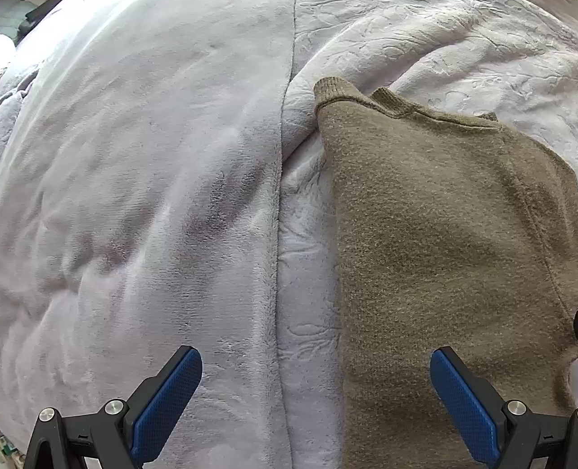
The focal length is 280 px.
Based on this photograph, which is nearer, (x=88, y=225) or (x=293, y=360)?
(x=293, y=360)

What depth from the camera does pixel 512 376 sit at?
93 mm

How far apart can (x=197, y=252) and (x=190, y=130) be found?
0.098 metres

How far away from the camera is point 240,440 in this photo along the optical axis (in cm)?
12.3

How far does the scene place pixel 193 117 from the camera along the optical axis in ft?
0.646

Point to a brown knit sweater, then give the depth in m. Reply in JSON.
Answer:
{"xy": [443, 267], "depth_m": 0.115}

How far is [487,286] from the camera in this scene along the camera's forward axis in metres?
0.108

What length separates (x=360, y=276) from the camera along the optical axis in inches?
4.76

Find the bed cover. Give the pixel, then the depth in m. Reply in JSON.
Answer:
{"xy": [142, 212], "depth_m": 0.173}

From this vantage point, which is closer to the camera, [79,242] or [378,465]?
[378,465]

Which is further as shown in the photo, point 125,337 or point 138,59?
point 138,59

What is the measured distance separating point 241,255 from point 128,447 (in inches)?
4.63

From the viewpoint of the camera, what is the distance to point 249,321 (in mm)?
144

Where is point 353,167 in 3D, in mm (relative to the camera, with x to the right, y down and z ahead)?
(32, -34, 134)

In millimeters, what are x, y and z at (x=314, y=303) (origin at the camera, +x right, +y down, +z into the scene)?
(14, 38, 147)

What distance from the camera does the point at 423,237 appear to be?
0.119 metres

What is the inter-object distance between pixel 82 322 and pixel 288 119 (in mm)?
202

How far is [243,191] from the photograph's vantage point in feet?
0.547
